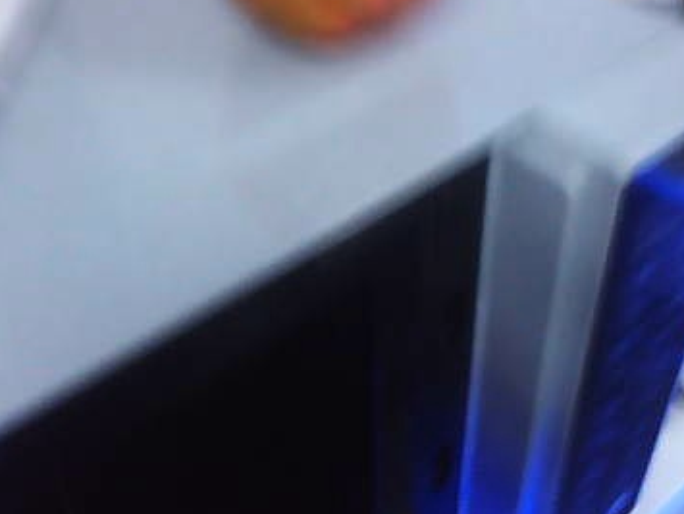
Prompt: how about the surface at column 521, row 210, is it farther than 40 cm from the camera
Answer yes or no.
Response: no

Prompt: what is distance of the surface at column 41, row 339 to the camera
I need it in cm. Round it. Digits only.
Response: 17

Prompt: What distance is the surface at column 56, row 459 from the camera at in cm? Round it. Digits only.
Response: 17

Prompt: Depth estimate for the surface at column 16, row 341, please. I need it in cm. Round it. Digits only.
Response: 17

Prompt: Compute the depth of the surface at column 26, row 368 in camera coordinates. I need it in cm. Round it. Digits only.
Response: 16

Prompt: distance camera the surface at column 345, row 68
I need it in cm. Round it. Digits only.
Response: 23

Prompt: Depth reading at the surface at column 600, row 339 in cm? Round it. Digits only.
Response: 25

